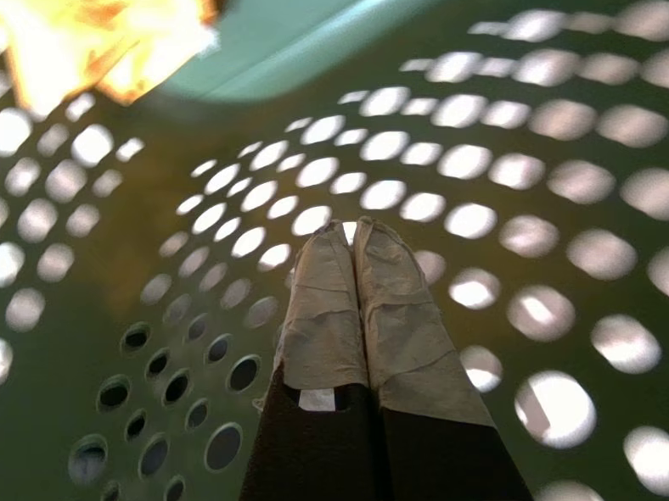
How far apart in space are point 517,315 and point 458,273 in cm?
2.4

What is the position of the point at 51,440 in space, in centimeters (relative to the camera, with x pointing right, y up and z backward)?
(-11.2, -7.5, -20.8)

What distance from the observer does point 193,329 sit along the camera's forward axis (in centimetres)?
23.3

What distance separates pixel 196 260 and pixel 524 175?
15.1cm

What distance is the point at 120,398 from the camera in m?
0.23

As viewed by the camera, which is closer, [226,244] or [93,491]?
[93,491]

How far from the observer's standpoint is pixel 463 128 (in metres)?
0.21

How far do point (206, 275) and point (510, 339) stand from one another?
14.7 cm

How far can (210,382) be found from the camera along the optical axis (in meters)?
0.21

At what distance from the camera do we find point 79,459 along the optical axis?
20.9cm

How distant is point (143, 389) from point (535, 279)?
162 millimetres

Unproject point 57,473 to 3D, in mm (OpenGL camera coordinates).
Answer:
(-107, -86, -203)

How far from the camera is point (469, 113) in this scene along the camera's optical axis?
215mm

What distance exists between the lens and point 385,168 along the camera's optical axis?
0.728 feet

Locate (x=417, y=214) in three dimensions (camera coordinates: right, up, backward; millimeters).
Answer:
(29, 13, -196)

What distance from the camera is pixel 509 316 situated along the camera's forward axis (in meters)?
0.15

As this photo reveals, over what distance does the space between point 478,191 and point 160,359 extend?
14.8cm

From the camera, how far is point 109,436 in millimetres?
217

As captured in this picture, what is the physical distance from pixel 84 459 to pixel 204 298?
8.0 centimetres
